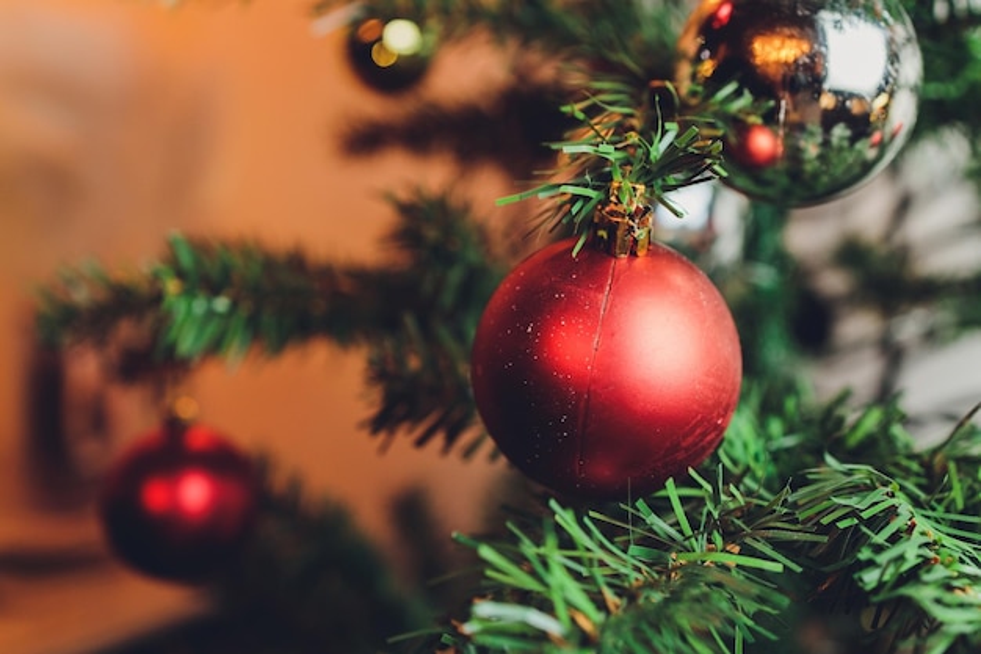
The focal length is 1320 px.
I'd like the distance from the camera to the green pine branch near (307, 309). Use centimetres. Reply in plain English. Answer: In camera coordinates, the green pine branch near (307, 309) has a depth of 57.9 centimetres.
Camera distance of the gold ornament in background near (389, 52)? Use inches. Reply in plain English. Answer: The estimated depth of the gold ornament in background near (389, 52) from the camera is 24.1 inches.
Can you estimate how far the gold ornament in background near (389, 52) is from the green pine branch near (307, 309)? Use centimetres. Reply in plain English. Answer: Straight-line distance, the green pine branch near (307, 309) to the gold ornament in background near (389, 52): 12.8 centimetres.
